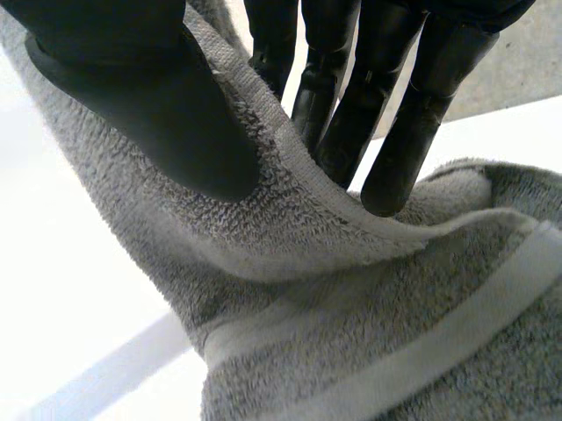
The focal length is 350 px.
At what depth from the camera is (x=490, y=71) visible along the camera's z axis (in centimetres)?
58.8

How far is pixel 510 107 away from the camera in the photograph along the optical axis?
0.576 metres

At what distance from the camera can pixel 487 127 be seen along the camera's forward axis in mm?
552

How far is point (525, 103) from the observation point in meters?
0.568

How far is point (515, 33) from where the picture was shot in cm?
54.2

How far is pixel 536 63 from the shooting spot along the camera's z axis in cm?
53.8

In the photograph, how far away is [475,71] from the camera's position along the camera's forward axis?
60.4 cm
